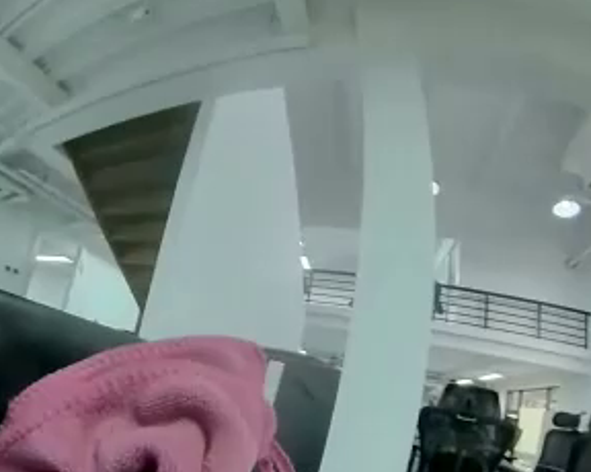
1. Camera distance of point (x=366, y=356) in m? A rough figure will do. Just the number.
0.8
2. Tell me how far into the scene point (x=19, y=154) sits, measured from the camera. Use m. A rough figure will do. Just the number.
2.2
3. What's the range from the camera to point (x=138, y=195) in m? A rough figure will do. Just the number.
2.5
4. Tell me the distance between point (x=13, y=76) and point (x=167, y=156). Use m. A rough figure will do. Just the number.
1.2
5. From this vantage point, how far off is point (x=167, y=156) in m? A rough figure will do. Just the number.
2.2
6. What's the 3D distance point (x=146, y=95) to point (x=138, y=195) in m? A rough figure will do. Just the number.
1.0
7. What is the Euclidean distance between point (x=366, y=356) and point (x=19, y=154) in m? A rough figure will do. Just the number.
3.2
8. Please report the distance between the lens and point (x=146, y=95). Use m. A rough figure will do. Just the number.
1.7
